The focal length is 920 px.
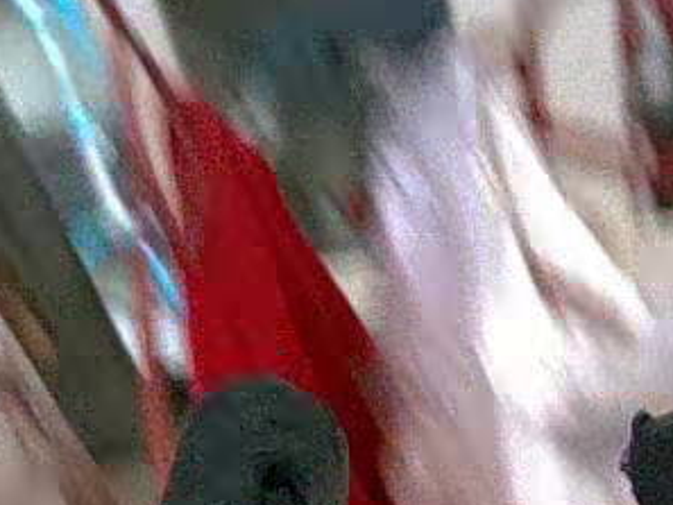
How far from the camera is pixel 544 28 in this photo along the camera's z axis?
698 mm

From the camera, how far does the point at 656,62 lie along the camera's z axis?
71.6cm

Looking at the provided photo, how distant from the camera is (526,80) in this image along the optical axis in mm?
722

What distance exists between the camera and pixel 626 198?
0.722 m

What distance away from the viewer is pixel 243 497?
0.234ft
